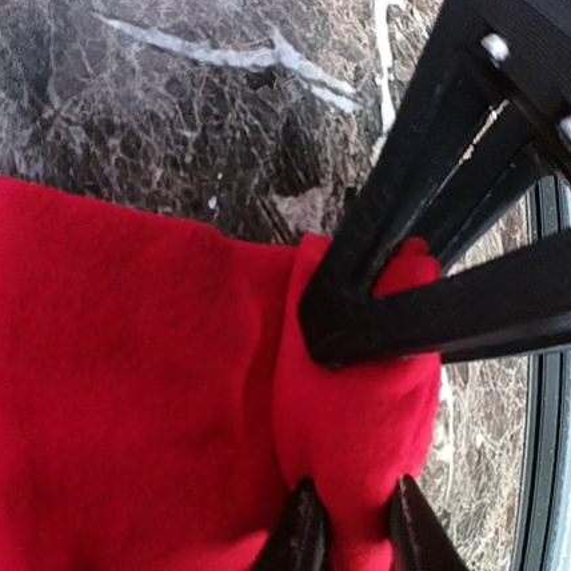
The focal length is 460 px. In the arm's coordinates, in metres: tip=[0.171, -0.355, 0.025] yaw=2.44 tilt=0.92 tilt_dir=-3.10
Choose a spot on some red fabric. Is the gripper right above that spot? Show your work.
Red fabric: pixel (132, 407)
Going straight down, the gripper lands at: (314, 477)
Error right in the image ≈ -0.044 m
Error up in the image ≈ 0.023 m
Image right, in the arm's axes = (cos(yaw), sin(yaw)) = (cos(2.44), sin(2.44)) = (-0.764, 0.645)
Image up, in the arm's axes = (-sin(yaw), cos(yaw)) = (-0.645, -0.764)
Move = error right × image right + error up × image up = -0.044 × (-0.764, 0.645) + 0.023 × (-0.645, -0.764) = (0.019, -0.046) m
New position = tip + move = (0.171, -0.355) + (0.019, -0.046) = (0.190, -0.401) m
Distance to move = √(0.019² + (-0.046)²) = 0.050 m
Lined up (within 0.02 m)? 0.050 ≥ 0.02, so no
